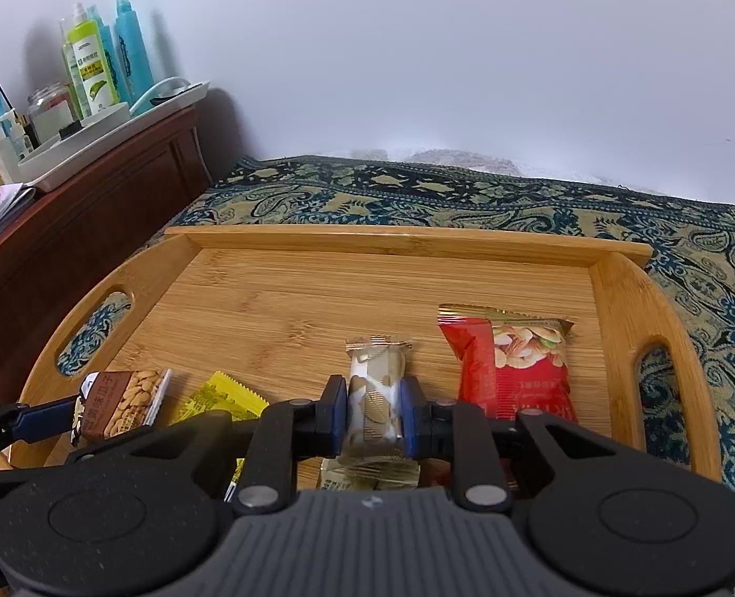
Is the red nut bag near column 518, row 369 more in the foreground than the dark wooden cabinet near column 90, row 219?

Yep.

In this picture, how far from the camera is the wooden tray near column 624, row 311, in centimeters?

The camera is 17.2 cm from the wooden tray near column 624, row 311.

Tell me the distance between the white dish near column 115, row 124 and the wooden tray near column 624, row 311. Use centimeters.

They're about 50.2 cm apart.

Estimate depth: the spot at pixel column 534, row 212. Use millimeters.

296 mm.

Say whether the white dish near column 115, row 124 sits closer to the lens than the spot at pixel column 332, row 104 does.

Yep.

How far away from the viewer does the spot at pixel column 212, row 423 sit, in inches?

Its depth is about 3.2 in.

